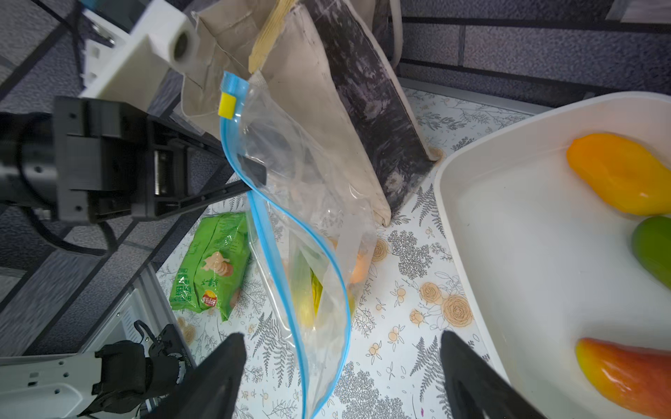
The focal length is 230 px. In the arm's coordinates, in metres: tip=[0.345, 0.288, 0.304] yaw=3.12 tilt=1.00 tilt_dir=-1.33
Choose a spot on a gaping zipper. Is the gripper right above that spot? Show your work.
Gaping zipper: pixel (255, 210)
Spot straight below the gripper: (415, 346)
Offset right in the picture ≈ -0.086 m
Offset up in the picture ≈ 0.089 m
Picture right, in the arm's axes = (cos(yaw), sin(yaw)) = (cos(3.12), sin(3.12)) = (-1.000, 0.022)
Picture up, in the arm's axes = (-sin(yaw), cos(yaw)) = (-0.022, -1.000)
Move = offset right × picture right + offset up × picture up = -0.086 × (-1.000, 0.022) + 0.089 × (-0.022, -1.000) = (0.084, -0.091) m
New position = tip + move = (0.345, 0.288) + (0.084, -0.091) = (0.429, 0.197) m
Distance to move = √(0.084² + (-0.091)²) = 0.124 m
Lined up (within 0.02 m)? 0.124 ≥ 0.02, so no
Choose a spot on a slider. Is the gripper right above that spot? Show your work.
Slider: pixel (227, 105)
Spot straight below the gripper: (415, 346)
Offset right in the picture ≈ -0.078 m
Offset up in the picture ≈ 0.139 m
Picture right, in the arm's axes = (cos(yaw), sin(yaw)) = (cos(3.12), sin(3.12)) = (-1.000, 0.022)
Picture up, in the arm's axes = (-sin(yaw), cos(yaw)) = (-0.022, -1.000)
Move = offset right × picture right + offset up × picture up = -0.078 × (-1.000, 0.022) + 0.139 × (-0.022, -1.000) = (0.075, -0.141) m
New position = tip + move = (0.345, 0.288) + (0.075, -0.141) = (0.420, 0.147) m
Distance to move = √(0.075² + (-0.141)²) = 0.160 m
Lined up (within 0.02 m)? 0.160 ≥ 0.02, so no
